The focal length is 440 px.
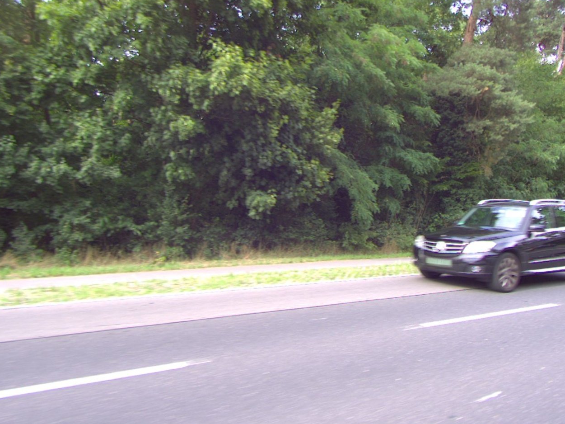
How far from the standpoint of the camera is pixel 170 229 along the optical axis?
13.8 m

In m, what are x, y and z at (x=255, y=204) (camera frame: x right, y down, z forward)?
(-0.77, -0.22, 12.70)

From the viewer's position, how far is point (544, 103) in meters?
26.0

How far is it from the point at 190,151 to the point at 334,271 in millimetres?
5183

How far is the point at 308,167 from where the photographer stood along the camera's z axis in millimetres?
13569

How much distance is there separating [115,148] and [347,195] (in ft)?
25.7

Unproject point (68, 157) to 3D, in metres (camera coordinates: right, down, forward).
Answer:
(-6.29, -1.55, 12.74)

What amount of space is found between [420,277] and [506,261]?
5.26ft

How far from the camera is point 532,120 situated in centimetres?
2194

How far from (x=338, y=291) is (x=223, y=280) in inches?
86.6

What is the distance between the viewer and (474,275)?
982 cm

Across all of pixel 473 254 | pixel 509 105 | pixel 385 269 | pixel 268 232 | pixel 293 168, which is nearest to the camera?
pixel 473 254

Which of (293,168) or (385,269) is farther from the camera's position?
(293,168)

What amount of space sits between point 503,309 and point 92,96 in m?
11.5

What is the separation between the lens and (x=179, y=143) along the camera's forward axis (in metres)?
12.3

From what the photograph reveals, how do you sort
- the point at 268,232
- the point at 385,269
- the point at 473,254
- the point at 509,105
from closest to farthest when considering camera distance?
1. the point at 473,254
2. the point at 385,269
3. the point at 268,232
4. the point at 509,105

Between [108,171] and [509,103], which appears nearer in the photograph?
[108,171]

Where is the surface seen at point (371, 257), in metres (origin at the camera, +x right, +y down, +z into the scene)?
(2.73, 1.35, 13.92)

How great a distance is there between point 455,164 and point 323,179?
8.96 meters

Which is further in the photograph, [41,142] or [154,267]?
[41,142]

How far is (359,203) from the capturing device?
1593cm

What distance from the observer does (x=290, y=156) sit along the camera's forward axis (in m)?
12.8

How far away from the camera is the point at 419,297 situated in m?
7.34
